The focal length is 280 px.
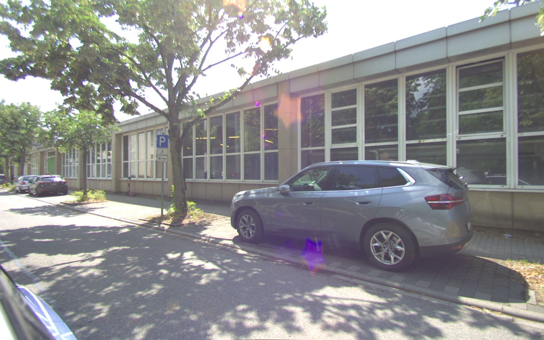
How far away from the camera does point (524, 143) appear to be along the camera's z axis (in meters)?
6.44

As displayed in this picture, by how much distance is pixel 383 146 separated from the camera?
8740 mm

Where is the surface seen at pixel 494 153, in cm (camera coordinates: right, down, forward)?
(532, -36, 664)

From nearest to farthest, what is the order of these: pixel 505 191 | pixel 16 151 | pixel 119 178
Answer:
pixel 505 191, pixel 119 178, pixel 16 151

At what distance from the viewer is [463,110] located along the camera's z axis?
702 centimetres

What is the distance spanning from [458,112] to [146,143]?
54.1 feet

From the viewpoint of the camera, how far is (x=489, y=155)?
22.1ft

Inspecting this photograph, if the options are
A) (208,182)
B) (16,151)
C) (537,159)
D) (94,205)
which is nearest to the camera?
(537,159)

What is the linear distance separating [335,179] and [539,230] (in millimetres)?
4876

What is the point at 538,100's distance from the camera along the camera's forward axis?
20.7ft

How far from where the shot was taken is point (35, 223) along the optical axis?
8.88 m

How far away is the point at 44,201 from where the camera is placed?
681 inches

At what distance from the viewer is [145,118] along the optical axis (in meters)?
16.8

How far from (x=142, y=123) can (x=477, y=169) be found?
54.4ft

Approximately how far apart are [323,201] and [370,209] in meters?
0.79

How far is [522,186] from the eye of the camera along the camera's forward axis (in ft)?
20.7

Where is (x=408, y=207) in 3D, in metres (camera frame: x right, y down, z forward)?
(1.99, 0.53, 4.01)

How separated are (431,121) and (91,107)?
37.5 feet

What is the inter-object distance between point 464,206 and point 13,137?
33.1 meters

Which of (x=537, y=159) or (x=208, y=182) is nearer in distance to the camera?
(x=537, y=159)

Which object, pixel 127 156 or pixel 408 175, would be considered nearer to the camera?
pixel 408 175

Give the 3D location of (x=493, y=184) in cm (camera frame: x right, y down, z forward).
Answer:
(517, 34, 647)

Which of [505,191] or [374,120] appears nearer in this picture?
[505,191]
